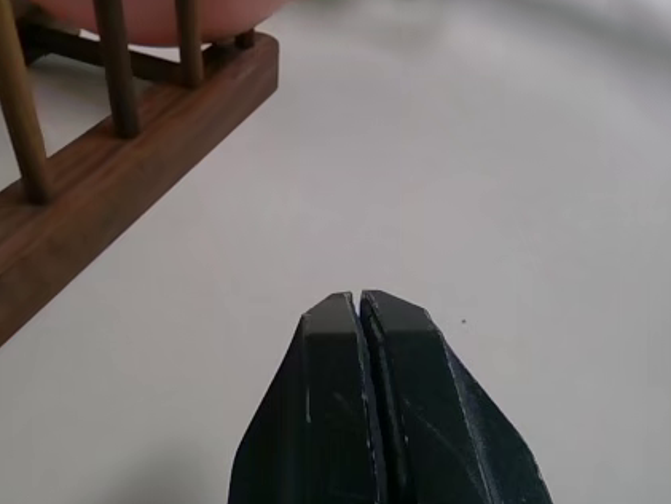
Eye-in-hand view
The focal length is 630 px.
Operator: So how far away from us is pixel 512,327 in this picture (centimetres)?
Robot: 17.1
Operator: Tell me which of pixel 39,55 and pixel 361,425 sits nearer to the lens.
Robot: pixel 361,425
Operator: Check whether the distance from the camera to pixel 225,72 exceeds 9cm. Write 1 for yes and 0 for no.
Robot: 1
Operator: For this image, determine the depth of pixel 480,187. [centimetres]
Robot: 21.7
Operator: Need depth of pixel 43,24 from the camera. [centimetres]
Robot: 25.1
